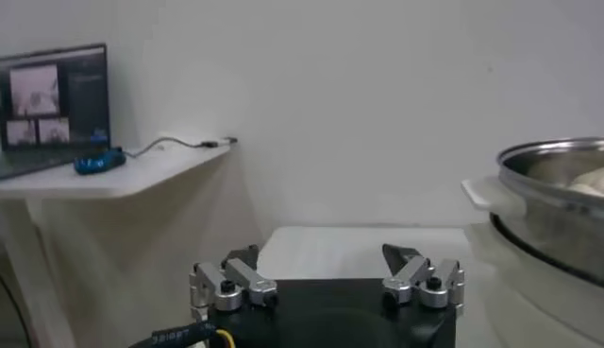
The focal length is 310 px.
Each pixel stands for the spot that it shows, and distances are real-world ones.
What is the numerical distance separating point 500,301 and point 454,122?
0.374 metres

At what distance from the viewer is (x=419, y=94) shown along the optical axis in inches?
24.67

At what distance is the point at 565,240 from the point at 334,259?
0.388 metres

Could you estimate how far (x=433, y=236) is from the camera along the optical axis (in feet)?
2.115

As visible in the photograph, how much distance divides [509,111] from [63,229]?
4.138 feet

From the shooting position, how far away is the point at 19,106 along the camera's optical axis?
845 mm

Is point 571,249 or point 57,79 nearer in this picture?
point 571,249

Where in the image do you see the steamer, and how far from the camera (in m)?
(558, 204), 0.260 m

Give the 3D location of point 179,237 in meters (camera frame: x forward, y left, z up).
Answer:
(0.872, 0.353, -0.171)

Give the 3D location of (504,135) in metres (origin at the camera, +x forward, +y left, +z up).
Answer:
(0.609, -0.395, 0.081)

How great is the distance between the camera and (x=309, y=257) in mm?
611

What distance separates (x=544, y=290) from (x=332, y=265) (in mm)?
342

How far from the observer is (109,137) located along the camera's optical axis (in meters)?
0.761

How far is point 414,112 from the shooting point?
0.638 meters

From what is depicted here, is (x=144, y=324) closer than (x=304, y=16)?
No

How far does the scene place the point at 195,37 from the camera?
71.1 centimetres

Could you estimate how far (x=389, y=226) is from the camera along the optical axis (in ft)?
2.333

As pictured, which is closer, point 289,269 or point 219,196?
point 289,269
